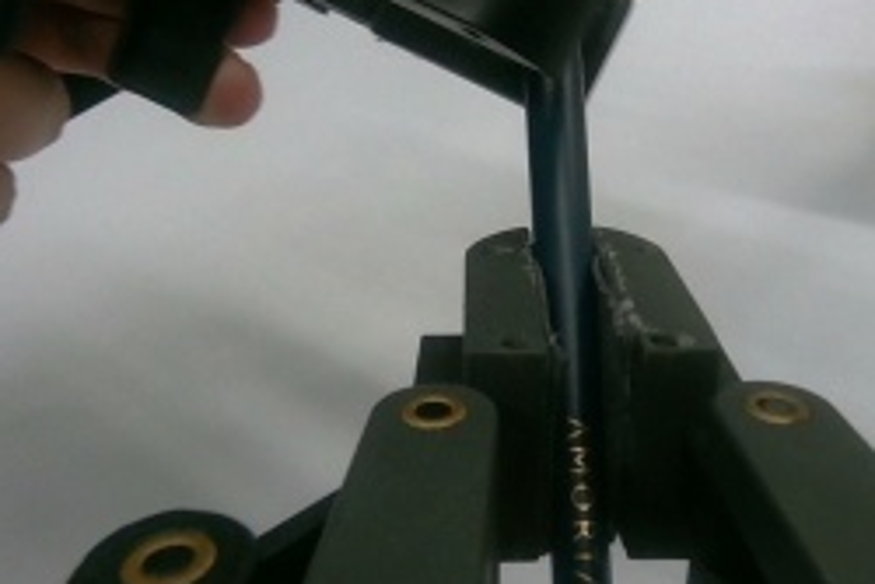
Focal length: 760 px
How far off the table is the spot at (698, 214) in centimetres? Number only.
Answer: 0.0
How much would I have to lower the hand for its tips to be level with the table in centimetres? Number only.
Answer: 7.0
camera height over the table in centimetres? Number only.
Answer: 15.2
